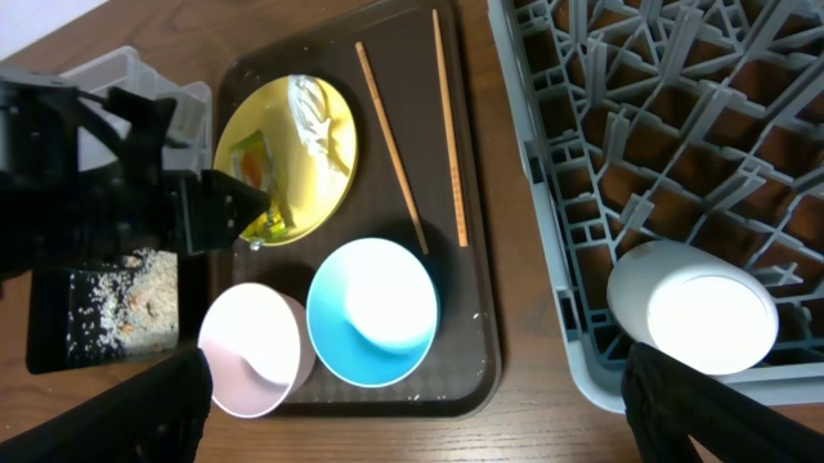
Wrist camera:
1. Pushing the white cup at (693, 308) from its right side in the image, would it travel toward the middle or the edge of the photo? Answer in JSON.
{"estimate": "the middle"}
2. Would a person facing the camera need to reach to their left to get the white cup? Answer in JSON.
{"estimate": "yes"}
